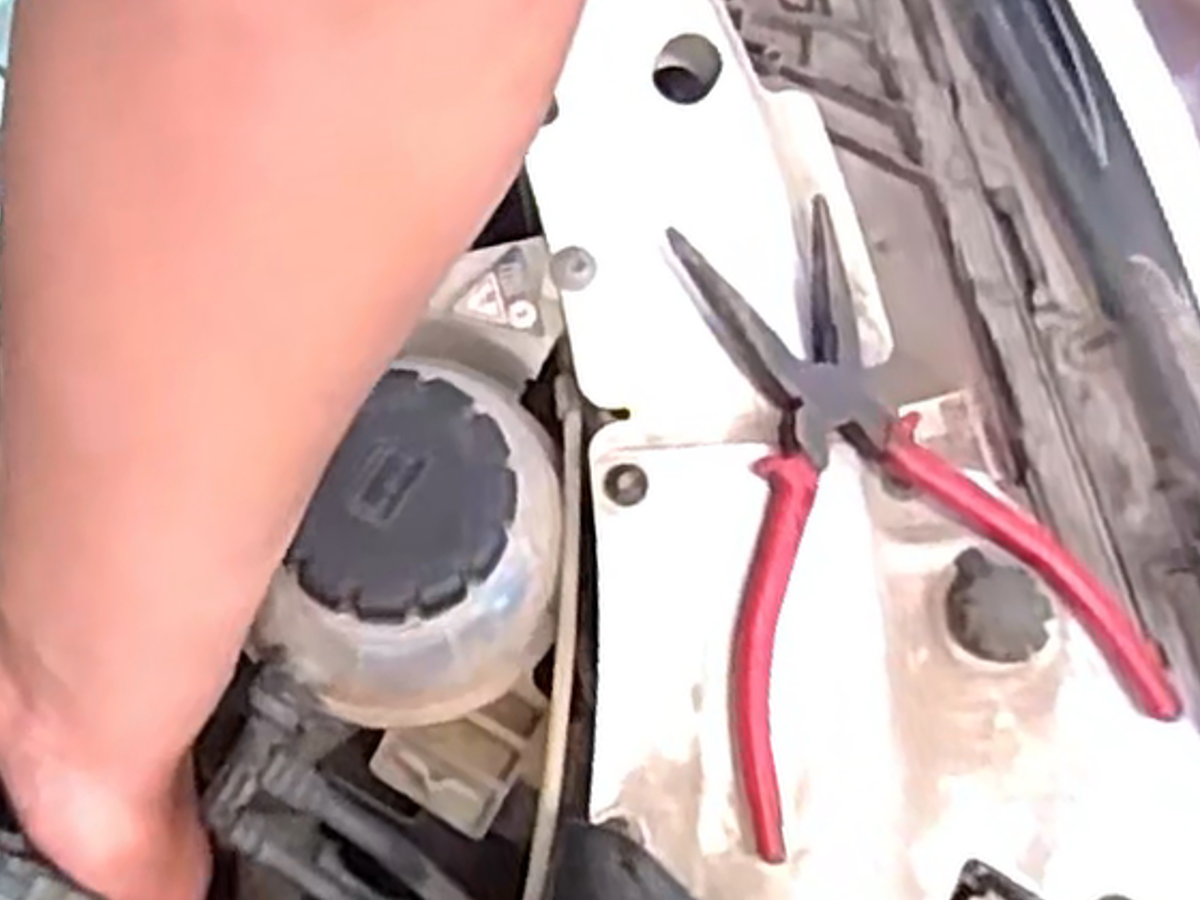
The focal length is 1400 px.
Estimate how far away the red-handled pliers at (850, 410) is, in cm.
39.1
